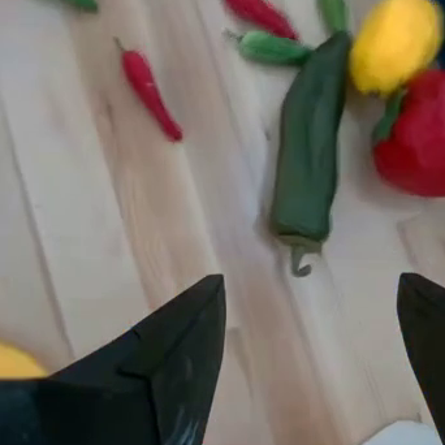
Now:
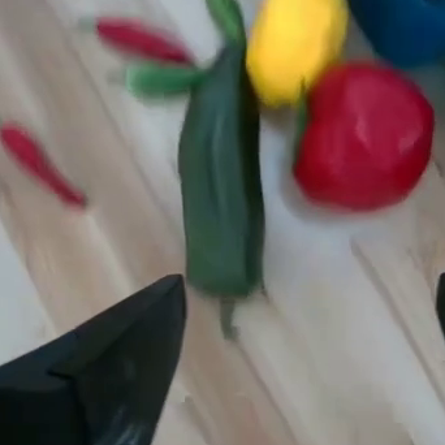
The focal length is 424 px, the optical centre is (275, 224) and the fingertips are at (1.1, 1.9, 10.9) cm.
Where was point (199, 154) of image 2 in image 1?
[299, 118]
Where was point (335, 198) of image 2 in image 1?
[402, 181]
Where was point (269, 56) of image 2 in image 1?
[378, 49]
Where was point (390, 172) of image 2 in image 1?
out of view
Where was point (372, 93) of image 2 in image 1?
out of view
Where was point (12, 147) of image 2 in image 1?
[129, 73]
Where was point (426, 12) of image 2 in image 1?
out of view
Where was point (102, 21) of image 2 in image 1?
out of view
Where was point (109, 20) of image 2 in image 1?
out of view
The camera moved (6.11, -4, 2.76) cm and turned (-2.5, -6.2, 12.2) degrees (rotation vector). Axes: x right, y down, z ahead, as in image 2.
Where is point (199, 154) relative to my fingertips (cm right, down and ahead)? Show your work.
Same point in image 1: (299, 118)
Lens distortion: small
Without the rotation = (299, 118) rotated by (2.5, 6.2, -12.2) degrees = (320, 89)
Disparity in x = 320 − 199 = 121 px
Pixels from centre = 320 − 275 = 45 px
Depth = (focal length × move right − pixels from centre × move ahead) ÷ disparity = (424 × 6.11 − 45 × 2.76) ÷ 121 = (2590.64 − 124.2) ÷ 121 = 2466.44 ÷ 121 = 20.4 cm
Right of the camera = (x − centre x) × depth ÷ focal length = (199 − 275) × 20.4 ÷ 424 = -3.7 cm
Down from the camera = (y − centre y) × depth ÷ focal length = (154 − 224) × 20.4 ÷ 424 = -3.4 cm
Offset = (right, down, depth) − fingertips = (-3.7, -3.4, 20.4) − (1.1, 1.9, 10.9) = (-4.8, -5.3, 9.5) cm
Would closing now pinch that exact spot? no
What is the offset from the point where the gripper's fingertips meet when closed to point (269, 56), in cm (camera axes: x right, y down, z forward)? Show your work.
Same point in image 1: (378, 49)
Lens distortion: small
Without the rotation = (378, 49) rotated by (2.5, 6.2, -12.2) degrees = (386, -2)
Disparity in x = 386 − 269 = 117 px
Pixels from centre = 386 − 275 = 111 px
Depth = (focal length × move right − pixels from centre × move ahead) ÷ disparity = (424 × 6.11 − 111 × 2.76) ÷ 117 = (2590.64 − 306.36) ÷ 117 = 2284.28 ÷ 117 = 19.5 cm
Right of the camera = (x − centre x) × depth ÷ focal length = (269 − 275) × 19.5 ÷ 424 = -0.3 cm
Down from the camera = (y − centre y) × depth ÷ focal length = (56 − 224) × 19.5 ÷ 424 = -7.7 cm
Offset = (right, down, depth) − fingertips = (-0.3, -7.7, 19.5) − (1.1, 1.9, 10.9) = (-1.4, -9.6, 8.6) cm
Would closing now pinch that exact spot? no
